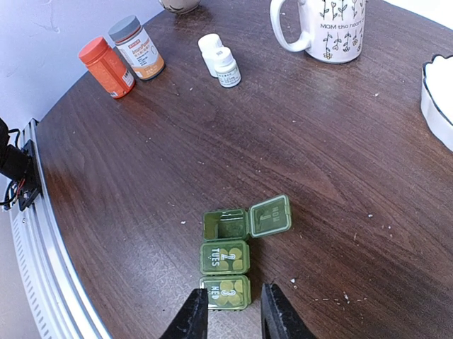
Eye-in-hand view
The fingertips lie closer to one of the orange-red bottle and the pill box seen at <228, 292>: the pill box.
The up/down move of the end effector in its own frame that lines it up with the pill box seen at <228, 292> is 7 cm down.
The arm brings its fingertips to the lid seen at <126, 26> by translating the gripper 16 cm left, 16 cm up and 29 cm forward.
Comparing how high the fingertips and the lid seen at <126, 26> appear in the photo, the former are lower.
